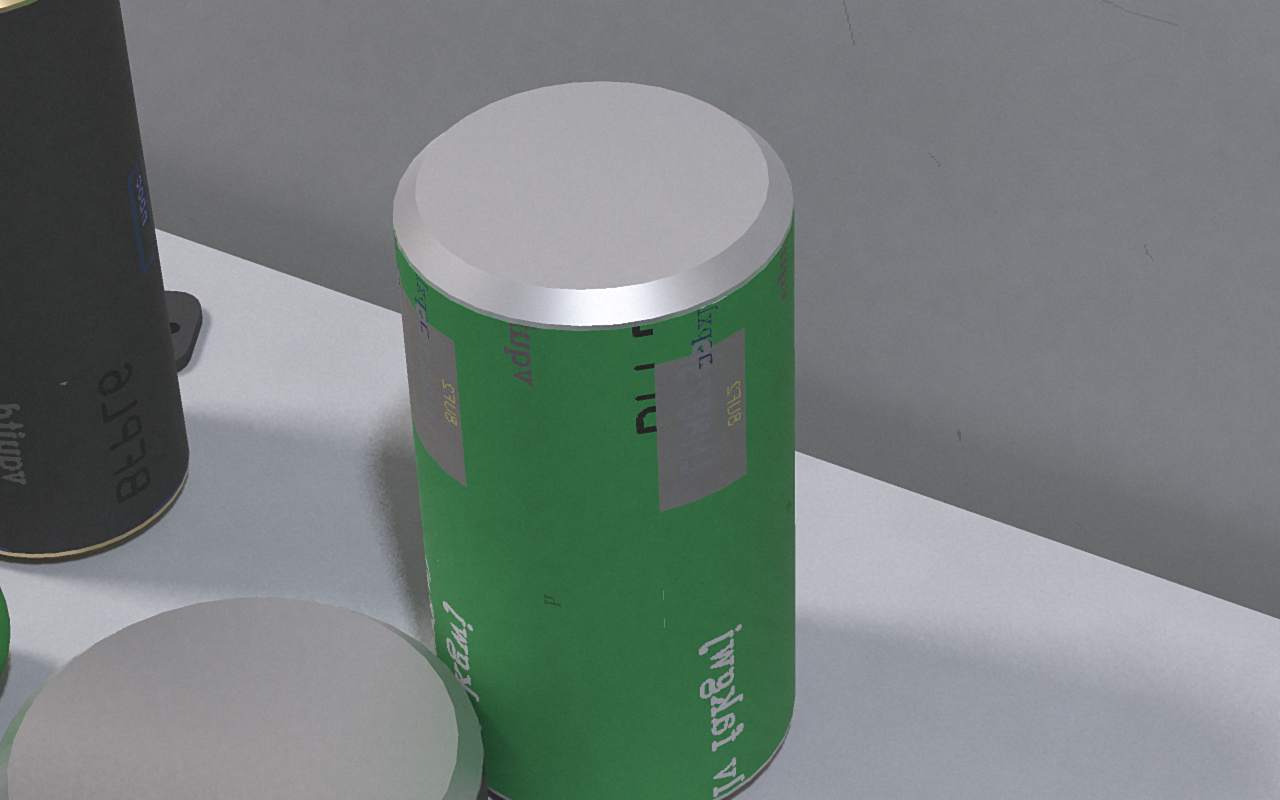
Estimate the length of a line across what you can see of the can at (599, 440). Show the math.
Physical size ≈ 6.5 cm
Endpoints: (414, 441), (794, 440)
Size in pixels = √((794 - 414)² + (441 - 440)²) = 380 px
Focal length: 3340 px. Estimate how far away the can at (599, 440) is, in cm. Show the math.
Depth = focal length × physical size / size in pixels = 3340 × 6.5 / 380 = 57.1 cm
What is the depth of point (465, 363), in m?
0.539
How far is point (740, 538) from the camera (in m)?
0.566
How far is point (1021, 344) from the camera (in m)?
0.656
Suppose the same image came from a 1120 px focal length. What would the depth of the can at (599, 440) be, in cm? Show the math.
Depth = focal length × physical size / size in pixels = 1120 × 6.5 / 380 = 19.2 cm
